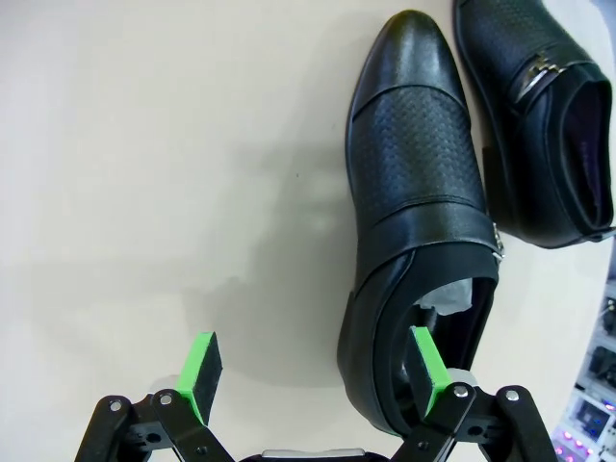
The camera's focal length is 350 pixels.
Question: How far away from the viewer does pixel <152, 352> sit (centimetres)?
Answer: 22.0 centimetres.

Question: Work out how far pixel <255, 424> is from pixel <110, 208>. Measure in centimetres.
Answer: 19.2 centimetres.

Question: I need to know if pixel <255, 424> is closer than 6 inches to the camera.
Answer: No.

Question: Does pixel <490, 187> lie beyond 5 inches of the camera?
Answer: Yes.

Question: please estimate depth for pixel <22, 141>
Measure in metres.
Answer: 0.177 metres.

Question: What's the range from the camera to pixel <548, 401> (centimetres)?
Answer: 32.8 centimetres.

